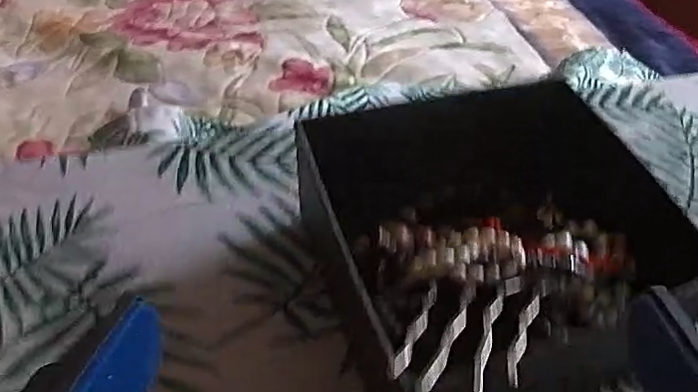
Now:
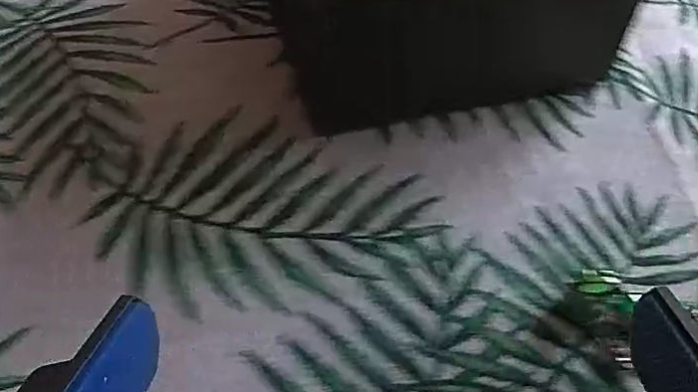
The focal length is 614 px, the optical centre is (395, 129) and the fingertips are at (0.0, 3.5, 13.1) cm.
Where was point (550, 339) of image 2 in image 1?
out of view
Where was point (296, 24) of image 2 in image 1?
[359, 330]
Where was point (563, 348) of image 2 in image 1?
out of view
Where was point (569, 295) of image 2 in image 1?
out of view
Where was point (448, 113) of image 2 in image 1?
out of view
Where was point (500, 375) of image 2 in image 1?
out of view
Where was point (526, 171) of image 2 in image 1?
out of view
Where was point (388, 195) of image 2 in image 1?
out of view
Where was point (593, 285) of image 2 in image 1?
out of view
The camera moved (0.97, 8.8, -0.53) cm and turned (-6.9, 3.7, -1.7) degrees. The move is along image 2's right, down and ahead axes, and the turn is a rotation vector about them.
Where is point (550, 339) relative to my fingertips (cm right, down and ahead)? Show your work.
Match in image 1: out of view, so can't triangulate
Estimated depth ≈ 16.0 cm
Right of the camera ≈ 4.3 cm
Down from the camera ≈ 5.9 cm
Offset = (right, down, depth) − fingertips = (4.3, 5.9, 16.0) − (0.0, 3.5, 13.1) = (4.3, 2.4, 2.9) cm
Between the fingers? no
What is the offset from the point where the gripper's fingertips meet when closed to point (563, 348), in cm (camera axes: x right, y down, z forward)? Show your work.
Match in image 1: out of view, so can't triangulate
Estimated depth ≈ 15.9 cm
Right of the camera ≈ 4.7 cm
Down from the camera ≈ 6.1 cm
Offset = (right, down, depth) − fingertips = (4.7, 6.1, 15.9) − (0.0, 3.5, 13.1) = (4.7, 2.6, 2.8) cm
Between the fingers? no
